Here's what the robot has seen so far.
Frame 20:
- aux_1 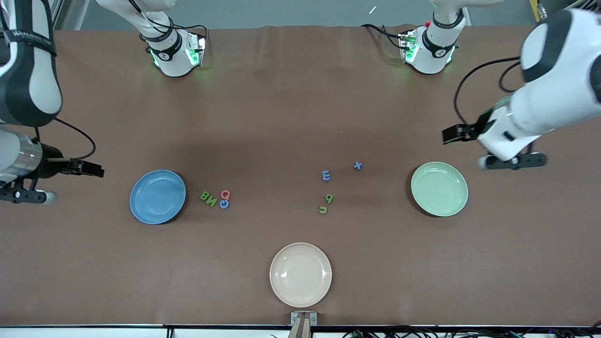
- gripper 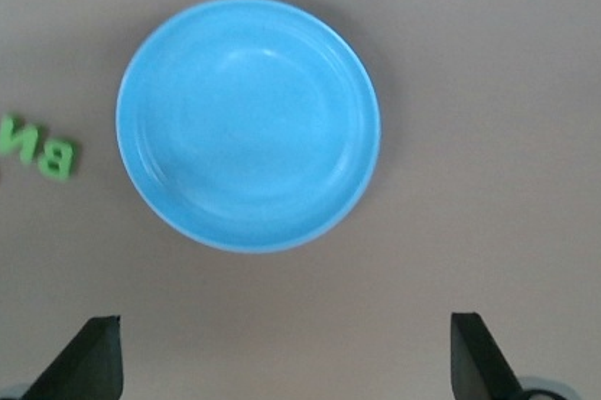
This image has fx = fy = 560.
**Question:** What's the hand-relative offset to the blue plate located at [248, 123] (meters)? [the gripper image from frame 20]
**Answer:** Left: 0.044 m, up: 0.025 m, forward: 0.282 m.

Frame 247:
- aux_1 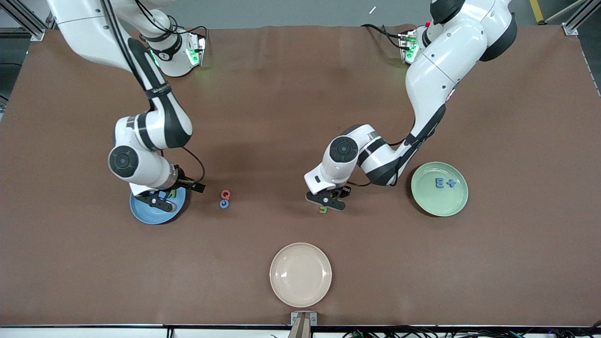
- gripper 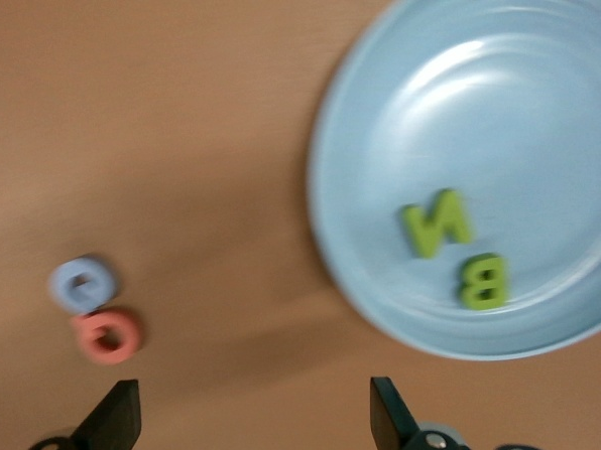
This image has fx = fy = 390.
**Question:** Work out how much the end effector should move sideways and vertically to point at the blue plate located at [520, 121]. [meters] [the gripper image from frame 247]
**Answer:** Right: 0.135 m, up: 0.118 m.

